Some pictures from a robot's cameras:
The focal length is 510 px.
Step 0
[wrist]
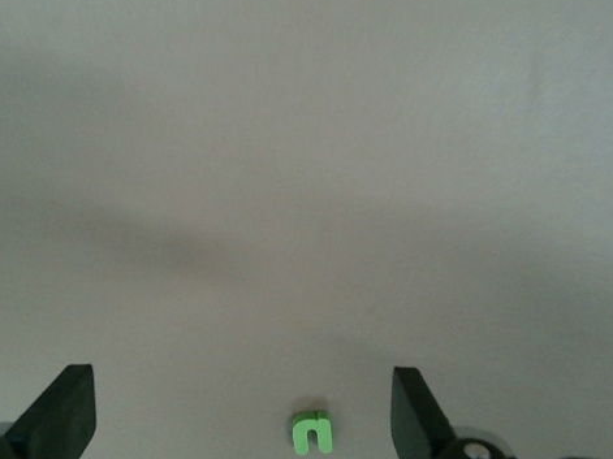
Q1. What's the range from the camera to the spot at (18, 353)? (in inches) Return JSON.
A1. {"answer_in": 11.7}

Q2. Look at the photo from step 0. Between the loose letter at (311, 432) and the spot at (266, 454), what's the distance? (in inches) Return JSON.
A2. {"answer_in": 1.3}

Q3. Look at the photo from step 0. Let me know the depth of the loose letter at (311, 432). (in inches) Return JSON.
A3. {"answer_in": 12.4}

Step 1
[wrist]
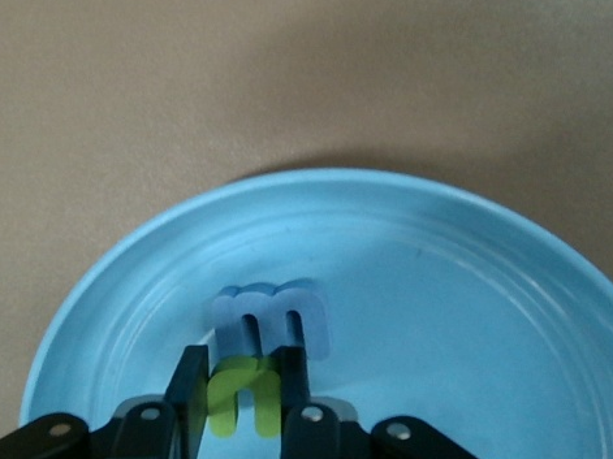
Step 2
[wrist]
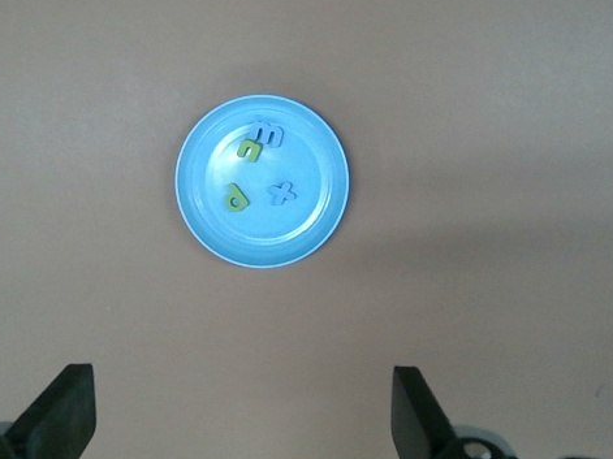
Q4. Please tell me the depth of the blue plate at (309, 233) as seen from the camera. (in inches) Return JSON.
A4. {"answer_in": 23.5}

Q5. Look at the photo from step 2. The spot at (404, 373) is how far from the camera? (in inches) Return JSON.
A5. {"answer_in": 5.9}

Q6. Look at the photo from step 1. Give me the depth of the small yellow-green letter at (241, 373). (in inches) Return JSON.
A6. {"answer_in": 5.9}

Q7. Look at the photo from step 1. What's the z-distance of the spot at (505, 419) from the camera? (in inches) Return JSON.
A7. {"answer_in": 6.5}

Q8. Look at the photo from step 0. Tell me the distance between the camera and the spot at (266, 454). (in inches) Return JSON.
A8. {"answer_in": 12.5}

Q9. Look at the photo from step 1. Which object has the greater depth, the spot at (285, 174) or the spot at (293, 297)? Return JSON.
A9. {"answer": "spot at (293, 297)"}

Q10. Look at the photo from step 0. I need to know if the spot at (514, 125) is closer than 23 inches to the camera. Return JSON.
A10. {"answer": true}

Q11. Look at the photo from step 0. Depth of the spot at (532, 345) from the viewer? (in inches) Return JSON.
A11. {"answer_in": 11.8}

